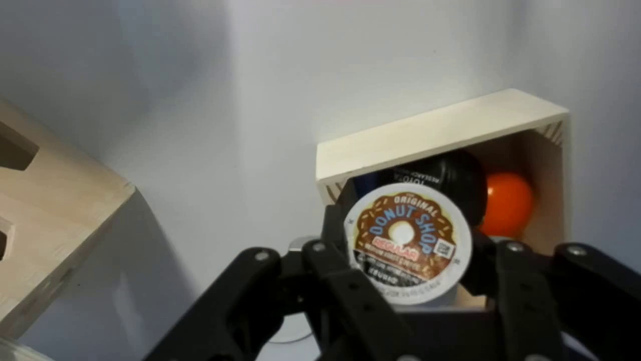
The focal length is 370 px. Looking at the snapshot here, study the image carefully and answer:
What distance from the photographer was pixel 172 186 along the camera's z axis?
27.3 cm

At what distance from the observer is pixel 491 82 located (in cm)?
23.7

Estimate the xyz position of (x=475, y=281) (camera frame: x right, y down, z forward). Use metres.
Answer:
(0.055, 0.036, 0.132)

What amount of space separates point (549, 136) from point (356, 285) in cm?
15.1

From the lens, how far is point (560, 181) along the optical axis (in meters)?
0.203

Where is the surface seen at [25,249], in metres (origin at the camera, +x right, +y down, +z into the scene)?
(-0.148, 0.034, 0.184)

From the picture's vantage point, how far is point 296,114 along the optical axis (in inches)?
9.74

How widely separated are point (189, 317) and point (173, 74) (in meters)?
0.188

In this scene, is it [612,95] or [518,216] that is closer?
[518,216]

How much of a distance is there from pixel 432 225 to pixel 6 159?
249 mm

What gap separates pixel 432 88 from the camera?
0.787 feet

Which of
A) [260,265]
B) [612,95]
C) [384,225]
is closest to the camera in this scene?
[260,265]

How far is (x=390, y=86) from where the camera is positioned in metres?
0.239

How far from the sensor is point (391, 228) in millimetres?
148

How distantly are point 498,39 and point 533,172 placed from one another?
3.34 inches

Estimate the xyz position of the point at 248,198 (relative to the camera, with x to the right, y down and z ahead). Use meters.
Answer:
(-0.056, 0.012, 0.277)

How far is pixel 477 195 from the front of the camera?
201 millimetres

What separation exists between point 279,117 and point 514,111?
143mm

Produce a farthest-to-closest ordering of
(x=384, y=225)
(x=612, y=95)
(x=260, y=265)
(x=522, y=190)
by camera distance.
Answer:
(x=612, y=95) → (x=522, y=190) → (x=384, y=225) → (x=260, y=265)

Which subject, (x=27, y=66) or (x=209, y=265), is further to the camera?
(x=209, y=265)

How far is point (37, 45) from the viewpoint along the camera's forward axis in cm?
22.9

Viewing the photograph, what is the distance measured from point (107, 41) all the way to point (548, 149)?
269 millimetres

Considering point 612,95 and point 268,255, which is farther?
point 612,95
